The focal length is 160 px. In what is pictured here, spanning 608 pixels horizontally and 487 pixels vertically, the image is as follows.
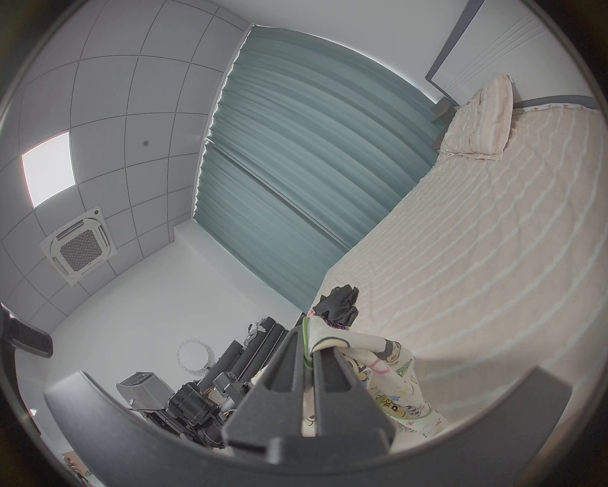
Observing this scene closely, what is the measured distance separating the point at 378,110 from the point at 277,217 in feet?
5.429

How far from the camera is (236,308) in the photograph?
105.28 inches

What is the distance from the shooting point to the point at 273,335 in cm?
234.1

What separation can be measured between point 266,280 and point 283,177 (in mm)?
1816

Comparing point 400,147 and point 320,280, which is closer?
point 400,147

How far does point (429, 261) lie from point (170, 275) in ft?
11.255

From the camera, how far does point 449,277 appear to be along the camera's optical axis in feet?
1.232

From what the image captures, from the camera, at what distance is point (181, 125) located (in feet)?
4.831

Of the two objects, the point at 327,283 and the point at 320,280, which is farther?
the point at 320,280

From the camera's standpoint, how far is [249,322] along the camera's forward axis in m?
2.635

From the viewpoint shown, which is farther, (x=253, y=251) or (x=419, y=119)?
(x=253, y=251)

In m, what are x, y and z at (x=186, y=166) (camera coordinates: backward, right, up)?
(-2.027, -1.772, 1.172)

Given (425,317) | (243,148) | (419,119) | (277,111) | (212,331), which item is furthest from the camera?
(212,331)

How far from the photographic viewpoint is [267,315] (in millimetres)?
2551

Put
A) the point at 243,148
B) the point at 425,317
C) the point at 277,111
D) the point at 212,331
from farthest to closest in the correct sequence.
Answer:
the point at 212,331
the point at 243,148
the point at 277,111
the point at 425,317

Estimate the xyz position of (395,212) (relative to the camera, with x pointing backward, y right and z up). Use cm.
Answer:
(-114.5, 70.9, 23.6)

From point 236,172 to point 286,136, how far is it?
883 millimetres

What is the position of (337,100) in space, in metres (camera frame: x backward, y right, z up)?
(-1.231, 0.321, 1.349)

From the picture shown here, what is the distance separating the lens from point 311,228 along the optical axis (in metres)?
2.008

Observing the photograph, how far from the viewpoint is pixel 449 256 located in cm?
42.0

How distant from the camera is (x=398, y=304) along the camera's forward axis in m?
0.511

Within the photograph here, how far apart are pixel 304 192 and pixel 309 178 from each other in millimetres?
166

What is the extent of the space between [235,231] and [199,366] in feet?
7.074
